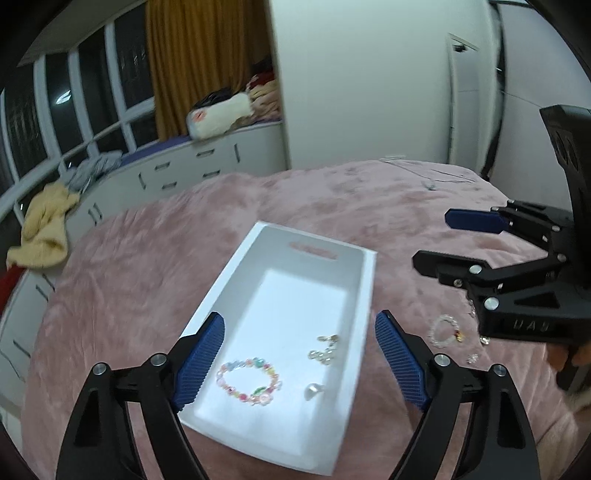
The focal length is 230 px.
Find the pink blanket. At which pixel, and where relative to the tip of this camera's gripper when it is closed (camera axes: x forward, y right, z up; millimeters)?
[147,258], offset (351, -377, 25)

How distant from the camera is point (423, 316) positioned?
0.333 m

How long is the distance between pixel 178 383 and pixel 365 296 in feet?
0.767

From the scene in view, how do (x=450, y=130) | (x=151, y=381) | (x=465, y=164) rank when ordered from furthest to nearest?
(x=465, y=164), (x=450, y=130), (x=151, y=381)

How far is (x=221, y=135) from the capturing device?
131.4 centimetres

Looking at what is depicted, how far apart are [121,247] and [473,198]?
1129mm

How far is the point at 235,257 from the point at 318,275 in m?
0.152

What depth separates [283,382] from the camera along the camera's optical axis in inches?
10.64

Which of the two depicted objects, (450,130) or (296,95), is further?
(450,130)

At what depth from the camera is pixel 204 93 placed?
1448 millimetres

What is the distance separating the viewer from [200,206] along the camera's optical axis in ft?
1.761

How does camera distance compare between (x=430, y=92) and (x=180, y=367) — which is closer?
(x=180, y=367)

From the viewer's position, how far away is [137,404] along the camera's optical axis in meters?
0.240

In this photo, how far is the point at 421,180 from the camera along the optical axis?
0.640m

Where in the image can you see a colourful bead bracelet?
(249, 382)

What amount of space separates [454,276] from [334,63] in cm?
126.1

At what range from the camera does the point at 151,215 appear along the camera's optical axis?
60.5 cm

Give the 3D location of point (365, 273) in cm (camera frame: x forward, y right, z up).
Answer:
(28.8, 8.9, -2.5)

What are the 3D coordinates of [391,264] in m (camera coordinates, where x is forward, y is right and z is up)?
(0.420, 0.184, -0.020)

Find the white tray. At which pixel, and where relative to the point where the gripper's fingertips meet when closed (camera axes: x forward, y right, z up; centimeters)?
(364, 295), offset (13.2, 8.0, -1.5)

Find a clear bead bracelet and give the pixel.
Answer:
[445,331]
